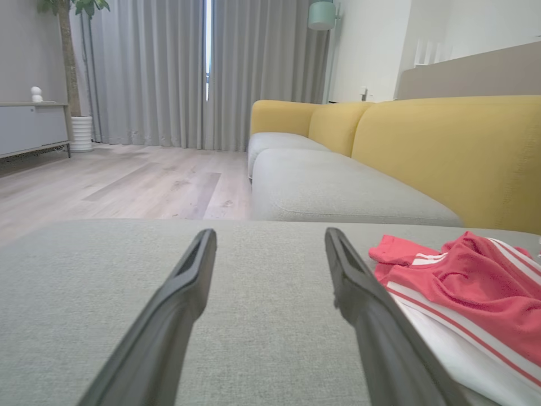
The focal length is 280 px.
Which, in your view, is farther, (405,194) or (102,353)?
(405,194)

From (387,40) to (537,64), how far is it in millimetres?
1288

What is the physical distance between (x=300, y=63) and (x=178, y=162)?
204.0cm

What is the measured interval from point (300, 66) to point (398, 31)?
1.877 m

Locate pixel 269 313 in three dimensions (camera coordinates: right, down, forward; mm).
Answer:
(-1, 108, 265)

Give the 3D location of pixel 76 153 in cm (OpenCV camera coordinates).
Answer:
(-201.5, -52.1, 282.7)

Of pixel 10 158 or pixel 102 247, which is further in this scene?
pixel 10 158

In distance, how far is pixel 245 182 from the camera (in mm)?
2246

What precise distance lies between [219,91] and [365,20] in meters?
1.883

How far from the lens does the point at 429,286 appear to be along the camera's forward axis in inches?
9.80

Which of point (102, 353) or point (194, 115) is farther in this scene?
point (194, 115)

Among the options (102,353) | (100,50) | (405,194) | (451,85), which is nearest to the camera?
(102,353)

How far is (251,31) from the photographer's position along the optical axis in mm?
3413

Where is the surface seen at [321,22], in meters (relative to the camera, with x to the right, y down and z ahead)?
(0.540, -1.912, 2.963)

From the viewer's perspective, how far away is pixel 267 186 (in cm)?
92.3

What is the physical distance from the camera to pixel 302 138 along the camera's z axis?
242.0 centimetres

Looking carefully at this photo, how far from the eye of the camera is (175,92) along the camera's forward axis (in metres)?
3.539

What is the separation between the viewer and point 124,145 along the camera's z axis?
3.513m

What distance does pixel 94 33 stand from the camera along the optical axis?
10.673 feet

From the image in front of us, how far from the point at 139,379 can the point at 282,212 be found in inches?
25.79

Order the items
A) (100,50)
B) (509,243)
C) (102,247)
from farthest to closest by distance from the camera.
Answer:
(100,50) > (509,243) > (102,247)

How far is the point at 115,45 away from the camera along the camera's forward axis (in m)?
3.318

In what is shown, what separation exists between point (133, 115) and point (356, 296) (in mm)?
4097
